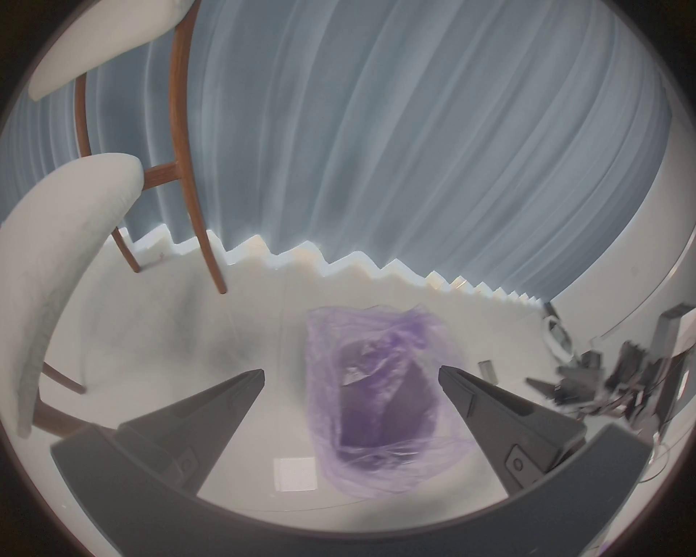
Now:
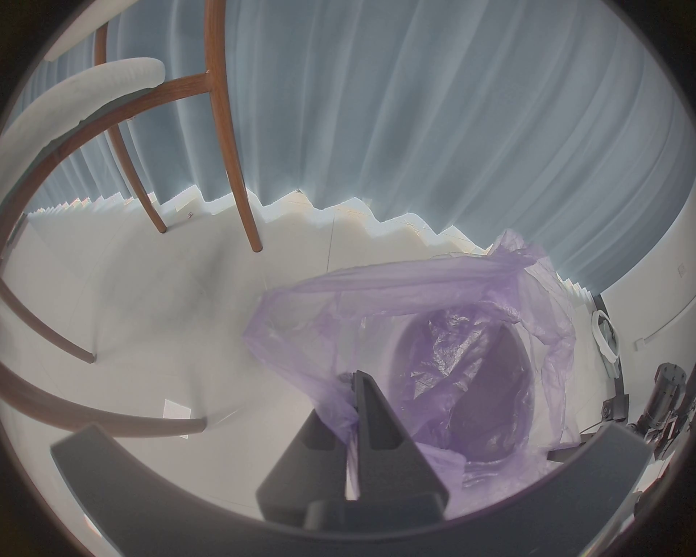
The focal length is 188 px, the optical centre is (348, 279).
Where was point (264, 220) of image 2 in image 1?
[227, 263]
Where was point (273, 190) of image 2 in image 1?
[235, 237]
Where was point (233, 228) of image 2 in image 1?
[201, 270]
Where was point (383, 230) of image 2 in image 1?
[332, 269]
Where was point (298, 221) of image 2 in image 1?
[258, 263]
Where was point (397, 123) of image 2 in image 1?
[337, 185]
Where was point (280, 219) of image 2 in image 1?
[242, 262]
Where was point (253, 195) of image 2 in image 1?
[217, 240]
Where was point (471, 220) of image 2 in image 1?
[410, 255]
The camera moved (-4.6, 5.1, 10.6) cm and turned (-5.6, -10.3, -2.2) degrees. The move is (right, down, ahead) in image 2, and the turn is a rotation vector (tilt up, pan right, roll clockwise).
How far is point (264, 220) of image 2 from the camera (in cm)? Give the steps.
In image 1: (227, 263)
Lens distortion: too large to triangulate
Depth by eye ≈ 53.5 cm
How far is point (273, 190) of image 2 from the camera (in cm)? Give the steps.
In image 1: (235, 237)
Lens distortion: too large to triangulate
Depth by eye ≈ 51.9 cm
